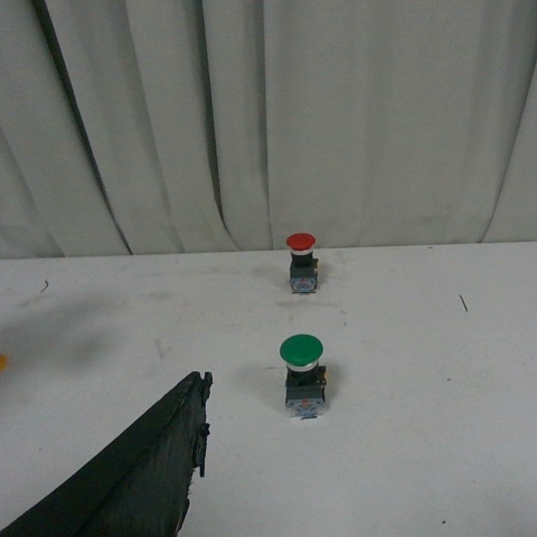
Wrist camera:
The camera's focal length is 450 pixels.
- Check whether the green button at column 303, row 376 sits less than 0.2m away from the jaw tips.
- No.
